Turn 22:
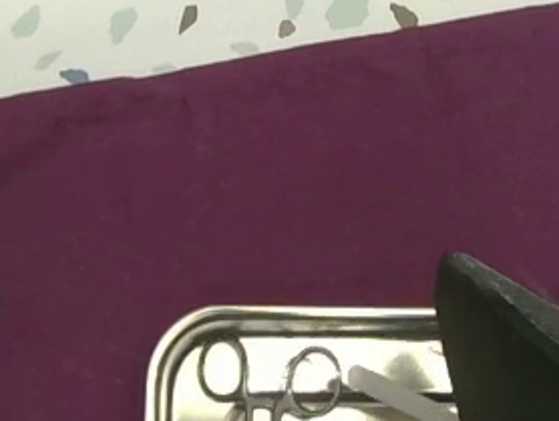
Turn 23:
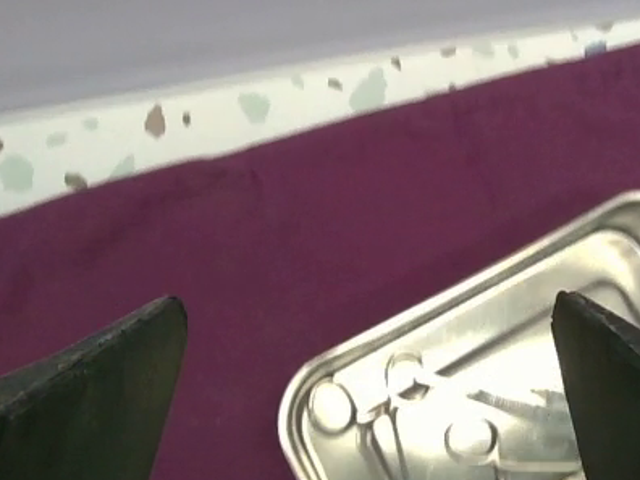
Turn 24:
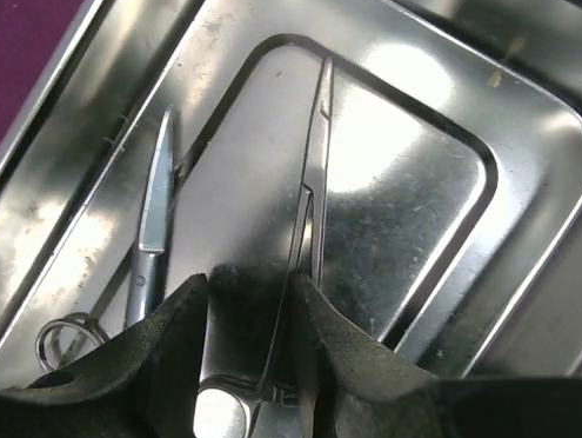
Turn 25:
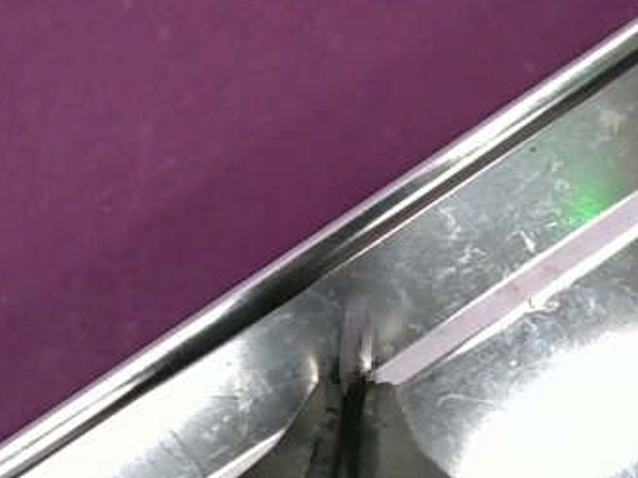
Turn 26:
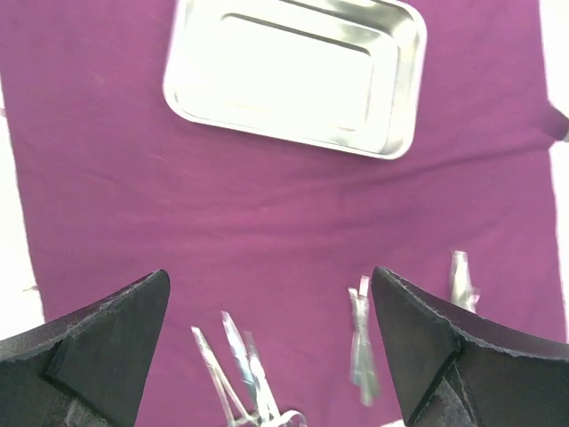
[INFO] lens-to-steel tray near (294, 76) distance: 36.7 cm
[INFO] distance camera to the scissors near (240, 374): 36.4 cm
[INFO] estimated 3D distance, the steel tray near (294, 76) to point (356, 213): 16.2 cm
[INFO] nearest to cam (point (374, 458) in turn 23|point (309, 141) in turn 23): point (374, 458) in turn 23
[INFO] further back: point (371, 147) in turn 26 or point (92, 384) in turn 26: point (371, 147) in turn 26
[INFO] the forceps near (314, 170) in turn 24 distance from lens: 15.4 cm
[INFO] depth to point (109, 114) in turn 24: 15.2 cm
